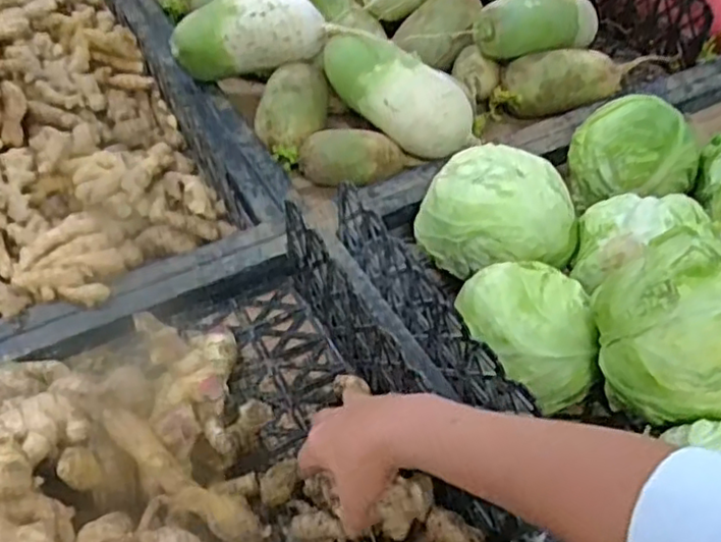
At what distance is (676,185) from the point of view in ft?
2.445

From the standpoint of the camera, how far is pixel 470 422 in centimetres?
41.2

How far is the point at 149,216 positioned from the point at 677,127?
584mm

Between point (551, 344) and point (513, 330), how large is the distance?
0.031 meters

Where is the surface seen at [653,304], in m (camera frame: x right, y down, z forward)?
(0.212, 0.024, 0.496)

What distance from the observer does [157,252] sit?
0.747m

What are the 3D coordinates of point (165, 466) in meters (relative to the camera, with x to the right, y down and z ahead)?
(-0.147, 0.147, 0.518)

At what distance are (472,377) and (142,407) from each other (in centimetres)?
28.3

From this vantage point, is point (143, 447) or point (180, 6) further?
point (180, 6)

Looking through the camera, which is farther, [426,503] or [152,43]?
[152,43]

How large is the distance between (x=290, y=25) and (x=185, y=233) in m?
0.296

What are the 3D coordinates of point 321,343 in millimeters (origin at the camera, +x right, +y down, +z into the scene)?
(-39, 72, 675)

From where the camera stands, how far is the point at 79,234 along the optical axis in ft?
2.324

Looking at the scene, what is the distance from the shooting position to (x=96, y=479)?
516 mm

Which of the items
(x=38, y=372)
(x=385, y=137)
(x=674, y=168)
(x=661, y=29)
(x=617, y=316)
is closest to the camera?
(x=617, y=316)

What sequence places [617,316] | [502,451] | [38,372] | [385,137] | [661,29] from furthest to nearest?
[661,29], [385,137], [38,372], [617,316], [502,451]

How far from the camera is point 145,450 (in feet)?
1.703

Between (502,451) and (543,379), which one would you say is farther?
(543,379)

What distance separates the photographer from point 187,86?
965mm

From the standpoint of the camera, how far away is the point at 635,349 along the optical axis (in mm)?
498

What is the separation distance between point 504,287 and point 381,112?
34.0cm

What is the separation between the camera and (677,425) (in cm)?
51.4

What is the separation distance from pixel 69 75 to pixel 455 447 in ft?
2.339
